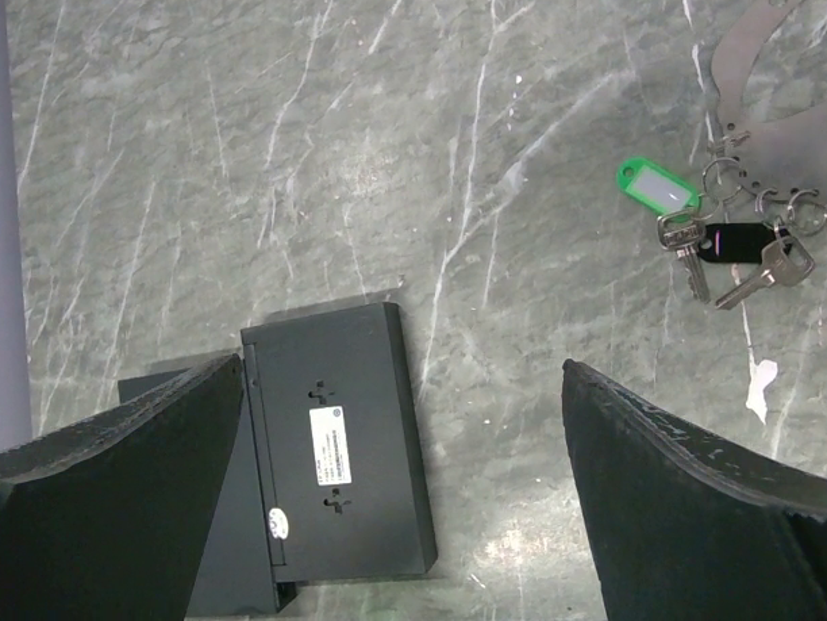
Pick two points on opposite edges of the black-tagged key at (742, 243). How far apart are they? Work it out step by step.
Actual size ≈ 3.5 cm
Edges: (702, 243), (770, 243)
Apparent size = 770 − 702 = 68 px
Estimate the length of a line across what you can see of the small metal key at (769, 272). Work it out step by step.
Actual size ≈ 5.3 cm
Edges: (717, 307), (804, 250)
Apparent size = √((804 − 717)² + (307 − 250)²) = 104 px
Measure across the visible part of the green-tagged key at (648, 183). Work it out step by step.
Actual size ≈ 4.2 cm
Edges: (622, 166), (684, 206)
Apparent size = √((684 − 622)² + (206 − 166)²) = 74 px
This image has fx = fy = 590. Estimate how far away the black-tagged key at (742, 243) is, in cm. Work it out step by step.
Distance from the camera = focal length × actual size / apparent size = 590 × 3.5 / 68 = 30.4 cm
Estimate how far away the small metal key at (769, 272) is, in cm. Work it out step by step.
Distance from the camera = focal length × actual size / apparent size = 590 × 5.3 / 104 = 30.1 cm
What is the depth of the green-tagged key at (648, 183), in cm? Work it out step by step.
Distance from the camera = focal length × actual size / apparent size = 590 × 4.2 / 74 = 33.5 cm
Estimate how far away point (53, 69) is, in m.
0.46
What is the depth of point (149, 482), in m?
0.10
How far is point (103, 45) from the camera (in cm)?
44.9
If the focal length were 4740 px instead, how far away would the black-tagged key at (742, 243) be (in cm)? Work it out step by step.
Distance from the camera = focal length × actual size / apparent size = 4740 × 3.5 / 68 = 244.0 cm
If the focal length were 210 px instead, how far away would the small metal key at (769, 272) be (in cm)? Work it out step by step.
Distance from the camera = focal length × actual size / apparent size = 210 × 5.3 / 104 = 10.7 cm
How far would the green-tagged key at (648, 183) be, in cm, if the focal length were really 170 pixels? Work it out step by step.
Distance from the camera = focal length × actual size / apparent size = 170 × 4.2 / 74 = 9.6 cm
